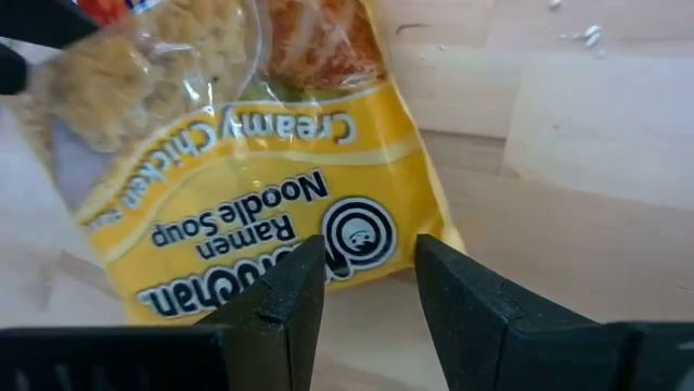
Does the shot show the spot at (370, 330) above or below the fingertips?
Below.
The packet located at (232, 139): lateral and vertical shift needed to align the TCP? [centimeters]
4.7cm left; 3.2cm up.
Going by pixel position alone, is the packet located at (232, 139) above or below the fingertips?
Above.
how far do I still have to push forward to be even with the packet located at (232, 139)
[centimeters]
1.7cm.
